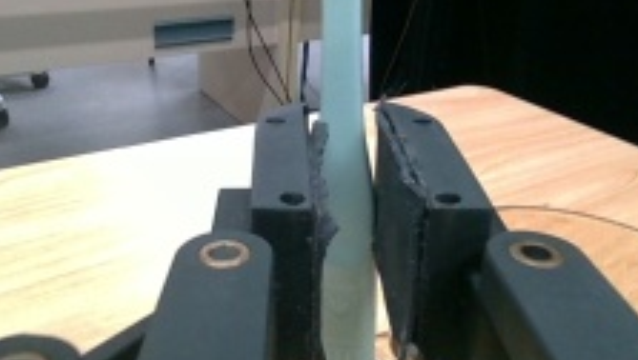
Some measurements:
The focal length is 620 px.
| the pale green toothbrush seen at (341, 67) camera range (m) | 0.095 |
| point (90, 324) range from camera (m) | 0.261 |
| deeper object, point (333, 124) vs point (502, 195) | point (502, 195) |
| point (493, 155)–the pale green toothbrush seen at (341, 67) distance (m) | 0.368 |
| spatial distance point (350, 164) to point (90, 324) (m) | 0.203 |
| sensor-to-point (224, 64) distance (m) | 1.985 |
| direct distance point (218, 155)–point (502, 195) (m) | 0.182 |
| shallower of point (218, 155) and point (350, 164) | point (350, 164) |
